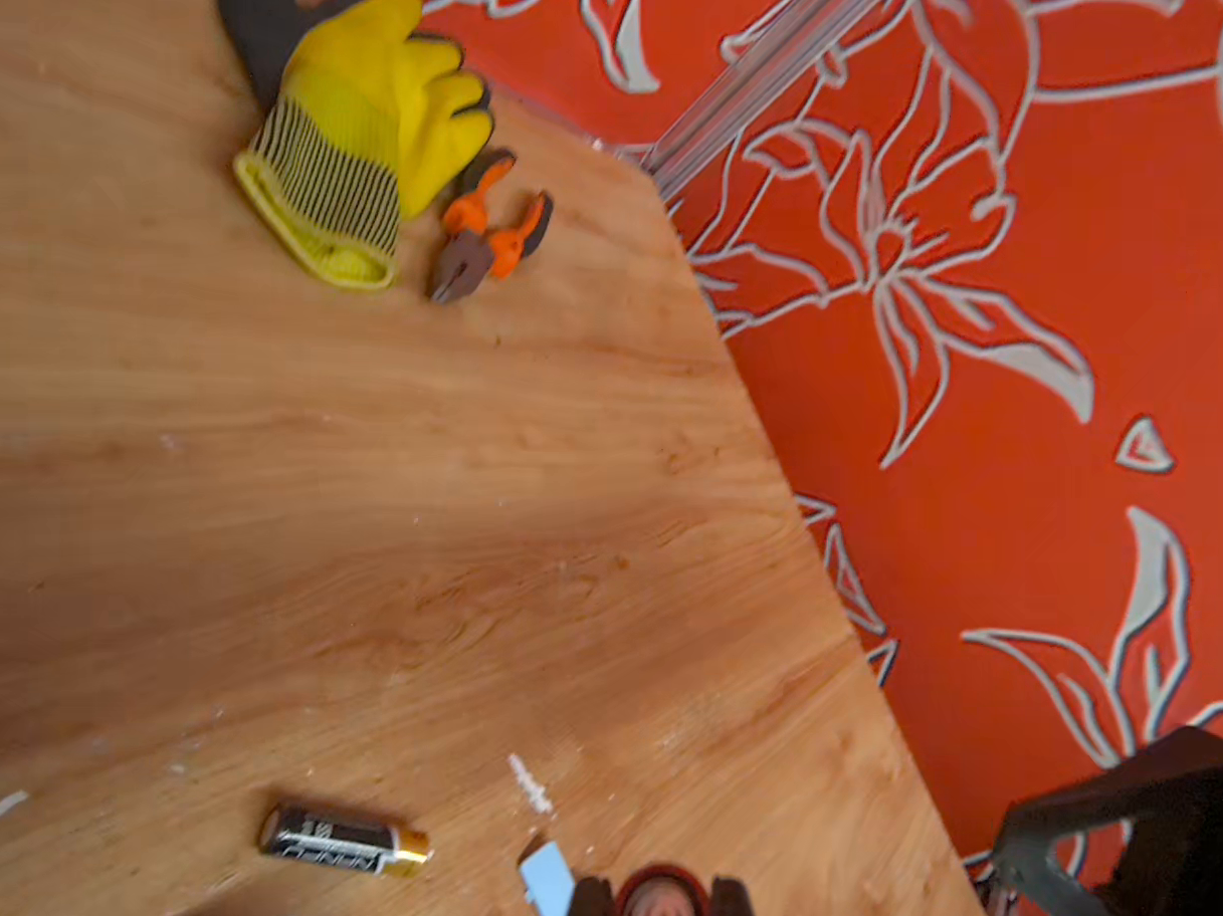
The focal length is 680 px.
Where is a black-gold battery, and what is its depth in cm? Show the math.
Pixel: (360, 845)
Endpoints: (262, 827), (429, 856)
Apparent size = sqrt((429 - 262)^2 + (856 - 827)^2) = 169 px
True size: about 5.1 cm
Distance from the camera = focal length * true size / apparent size = 680 * 5.1 / 169 = 20.5 cm
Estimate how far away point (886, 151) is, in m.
0.610
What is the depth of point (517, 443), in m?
0.359
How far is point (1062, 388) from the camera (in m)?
0.558
